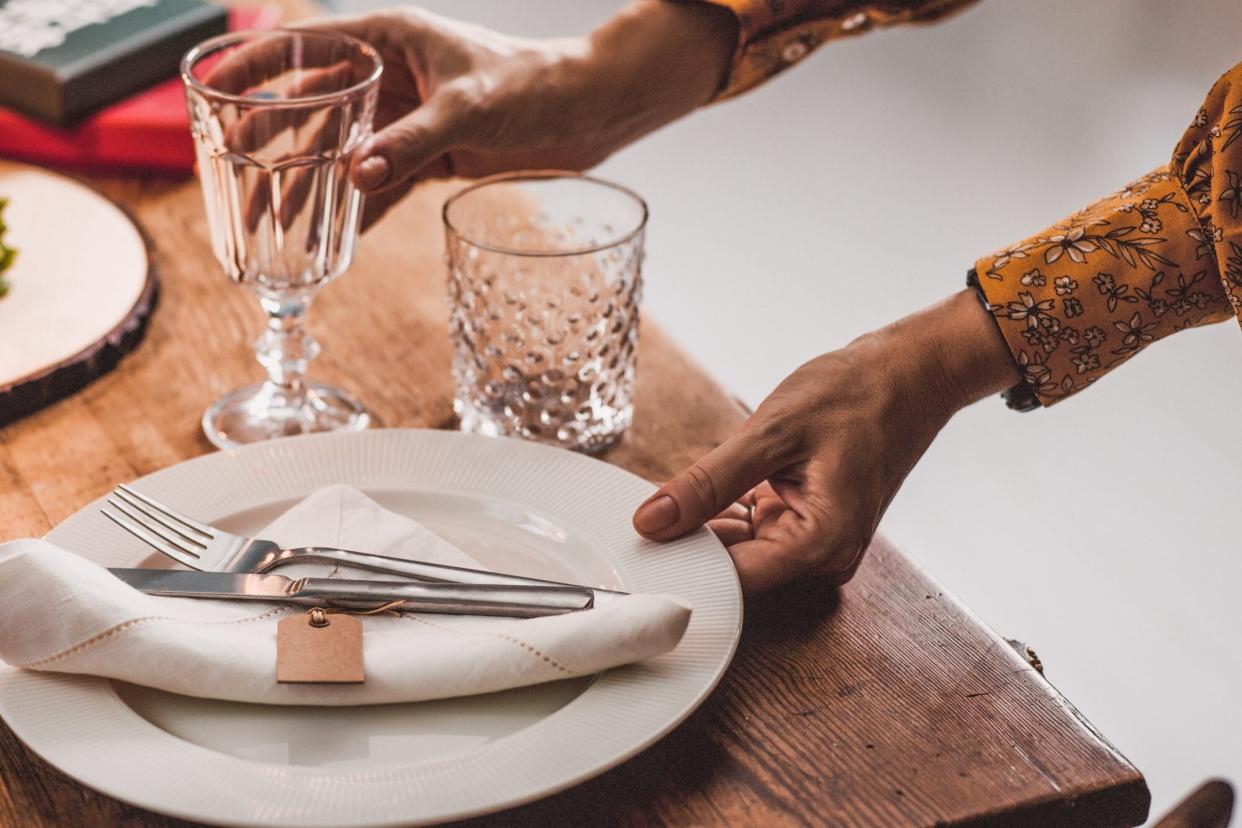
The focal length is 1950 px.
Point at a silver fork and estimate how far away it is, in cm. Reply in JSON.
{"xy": [268, 555], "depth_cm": 69.4}
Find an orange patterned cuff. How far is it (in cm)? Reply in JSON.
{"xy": [1102, 284], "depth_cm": 76.9}
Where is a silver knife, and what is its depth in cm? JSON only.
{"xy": [365, 591], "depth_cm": 67.2}
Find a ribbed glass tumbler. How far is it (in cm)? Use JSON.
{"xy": [545, 307], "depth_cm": 81.0}
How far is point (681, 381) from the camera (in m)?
0.901
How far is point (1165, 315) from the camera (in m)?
0.772
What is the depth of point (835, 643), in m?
0.718
